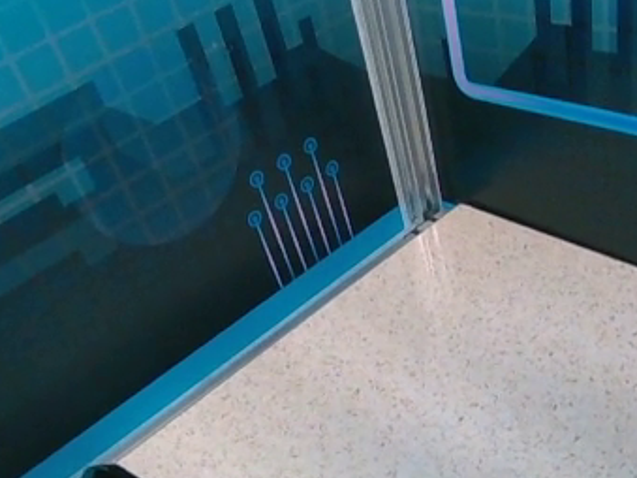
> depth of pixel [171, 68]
approx. 0.692 metres
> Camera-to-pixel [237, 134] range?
approx. 0.756 metres
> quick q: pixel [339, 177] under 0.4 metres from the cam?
no
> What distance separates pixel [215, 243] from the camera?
approx. 0.777 metres
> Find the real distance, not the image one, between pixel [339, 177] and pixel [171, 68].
approx. 0.244 metres
